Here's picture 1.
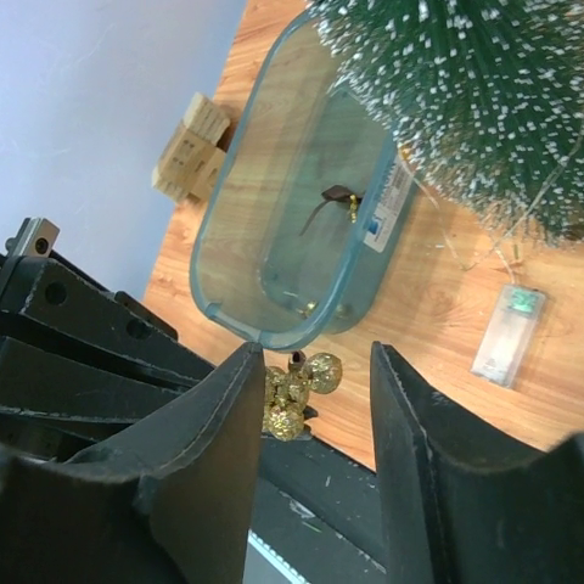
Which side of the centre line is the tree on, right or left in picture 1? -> right
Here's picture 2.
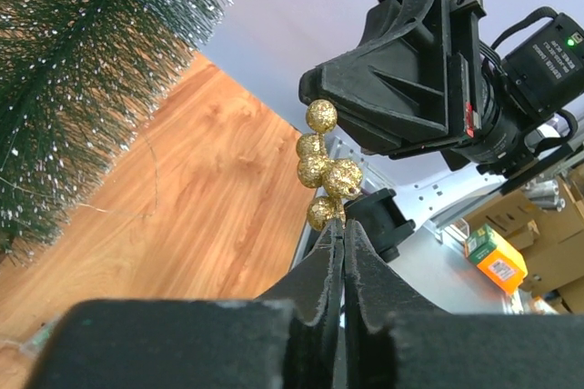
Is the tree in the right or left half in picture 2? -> left
